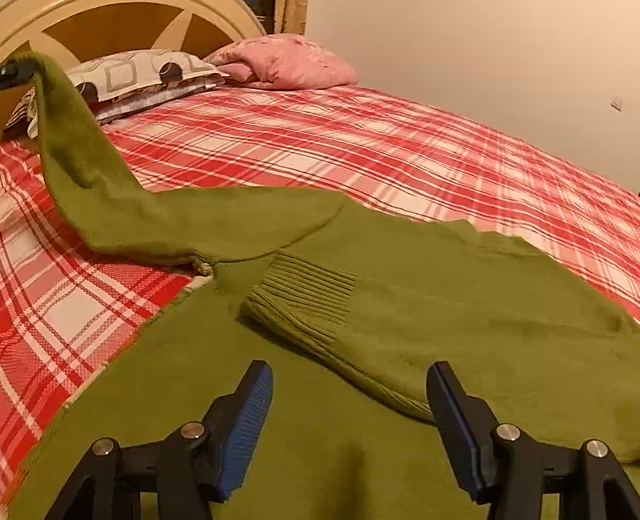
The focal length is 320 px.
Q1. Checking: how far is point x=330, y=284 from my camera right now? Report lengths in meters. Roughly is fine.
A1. about 0.24m

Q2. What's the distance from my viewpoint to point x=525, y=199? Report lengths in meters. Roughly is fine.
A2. about 0.46m

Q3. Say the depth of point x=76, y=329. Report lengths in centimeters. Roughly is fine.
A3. about 18cm

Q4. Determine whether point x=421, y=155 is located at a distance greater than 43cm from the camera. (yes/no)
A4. yes

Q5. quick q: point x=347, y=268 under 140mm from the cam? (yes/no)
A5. no

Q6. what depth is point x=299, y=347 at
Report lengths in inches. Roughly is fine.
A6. about 8in

